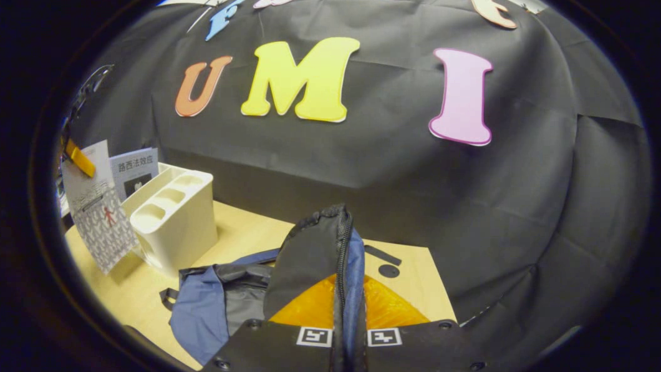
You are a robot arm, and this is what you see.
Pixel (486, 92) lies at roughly 34 centimeters from the camera.
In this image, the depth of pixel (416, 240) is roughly 55 centimeters.
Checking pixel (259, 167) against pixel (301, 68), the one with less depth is pixel (301, 68).
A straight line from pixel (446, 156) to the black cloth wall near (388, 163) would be 15 centimeters long.
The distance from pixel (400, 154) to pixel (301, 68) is 40 centimeters.
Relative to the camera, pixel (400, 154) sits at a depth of 47 centimeters.
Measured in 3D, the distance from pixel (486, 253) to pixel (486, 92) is 52 centimeters.
